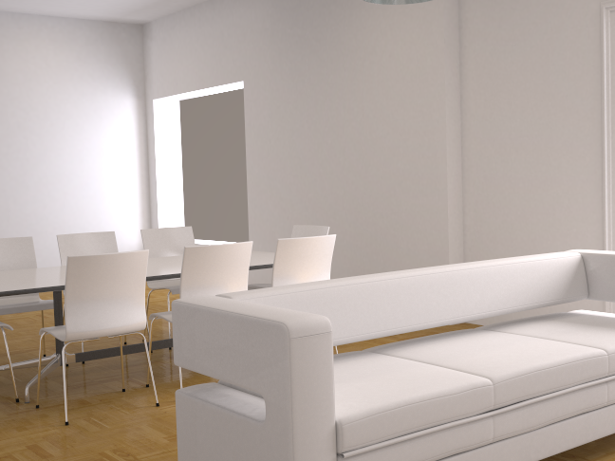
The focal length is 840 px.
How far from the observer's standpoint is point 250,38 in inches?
376

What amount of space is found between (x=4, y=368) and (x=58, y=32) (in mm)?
6495

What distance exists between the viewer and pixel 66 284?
15.2ft

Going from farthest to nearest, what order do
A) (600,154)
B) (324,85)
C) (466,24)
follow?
(324,85) → (466,24) → (600,154)

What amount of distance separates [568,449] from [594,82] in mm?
3479

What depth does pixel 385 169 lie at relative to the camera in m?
7.82

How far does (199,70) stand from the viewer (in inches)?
414

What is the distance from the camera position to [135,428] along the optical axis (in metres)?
4.53

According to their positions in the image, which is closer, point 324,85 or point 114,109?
point 324,85

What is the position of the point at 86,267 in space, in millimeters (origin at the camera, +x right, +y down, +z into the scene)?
(-1200, 199, 4632)

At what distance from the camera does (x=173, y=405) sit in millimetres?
4968

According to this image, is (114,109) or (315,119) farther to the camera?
(114,109)

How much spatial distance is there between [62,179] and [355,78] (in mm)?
4812

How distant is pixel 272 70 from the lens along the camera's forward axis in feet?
30.2

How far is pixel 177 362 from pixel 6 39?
8.56 meters

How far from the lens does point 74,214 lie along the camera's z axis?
11219 mm

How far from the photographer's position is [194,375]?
573 centimetres

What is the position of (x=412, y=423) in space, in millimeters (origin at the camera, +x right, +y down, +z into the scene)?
(369, 679, 2949)

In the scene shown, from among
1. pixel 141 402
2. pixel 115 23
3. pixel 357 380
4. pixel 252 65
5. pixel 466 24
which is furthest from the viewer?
pixel 115 23

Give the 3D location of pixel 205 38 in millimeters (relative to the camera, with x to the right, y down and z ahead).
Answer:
(-1245, -2351, 10343)

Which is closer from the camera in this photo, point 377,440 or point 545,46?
point 377,440

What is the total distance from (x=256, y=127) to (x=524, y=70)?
3.68 metres

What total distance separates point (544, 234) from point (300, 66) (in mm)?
3410
